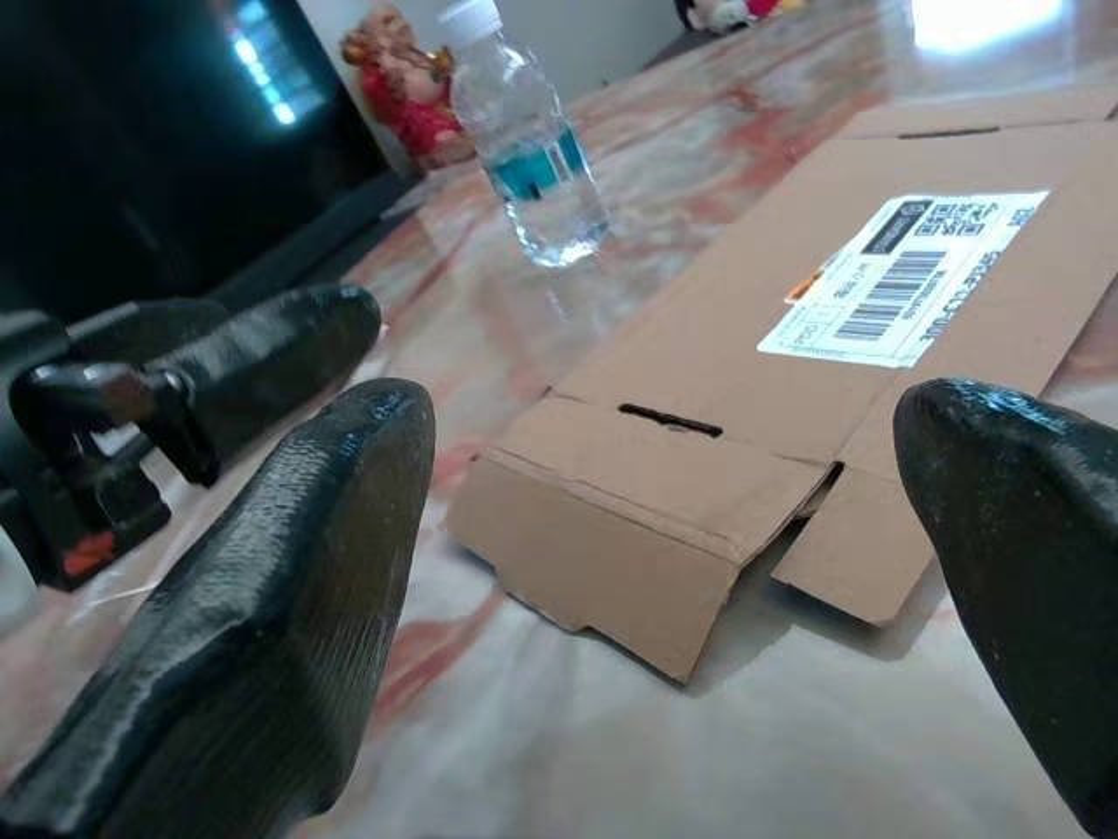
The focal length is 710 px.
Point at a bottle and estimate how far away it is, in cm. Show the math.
Pixel: (517, 126)
Opposite edges: (477, 151), (561, 109)
Span in pixels = sqrt((561 - 477)^2 + (151 - 109)^2) = 94 px
Actual span: about 5.0 cm
Depth = focal length * actual span / span in pixels = 710 * 5.0 / 94 = 37.8 cm
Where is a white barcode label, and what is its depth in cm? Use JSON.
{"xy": [886, 296], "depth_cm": 21.7}
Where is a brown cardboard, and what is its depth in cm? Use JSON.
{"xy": [622, 523], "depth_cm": 19.0}
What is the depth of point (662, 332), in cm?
25.2
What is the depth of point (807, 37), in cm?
58.4
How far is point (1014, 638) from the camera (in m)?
0.077
